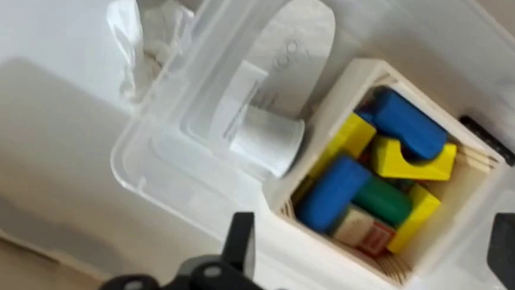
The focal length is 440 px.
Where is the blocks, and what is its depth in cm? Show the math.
Position in the image: (384, 199)
Edge pixels: (375, 216), (393, 187)
Apparent span = sqrt((393 - 375)**2 + (216 - 187)**2) = 34 px
Physical span ~ 2.9 cm
Distance from the camera = focal length * physical span / apparent span = 440 * 2.9 / 34 = 37.5 cm
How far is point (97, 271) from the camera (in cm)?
36.6
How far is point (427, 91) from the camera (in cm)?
38.4
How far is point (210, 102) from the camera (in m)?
0.35
